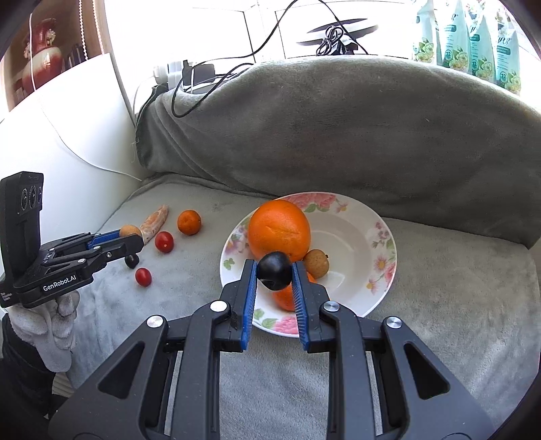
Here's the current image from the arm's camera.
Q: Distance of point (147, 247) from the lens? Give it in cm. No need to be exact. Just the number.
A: 30
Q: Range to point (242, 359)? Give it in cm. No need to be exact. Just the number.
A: 15
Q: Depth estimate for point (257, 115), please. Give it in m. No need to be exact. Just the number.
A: 0.23
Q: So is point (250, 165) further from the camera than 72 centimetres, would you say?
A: no
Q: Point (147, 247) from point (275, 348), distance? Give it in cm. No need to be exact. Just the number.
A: 26
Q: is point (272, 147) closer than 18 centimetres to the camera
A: no
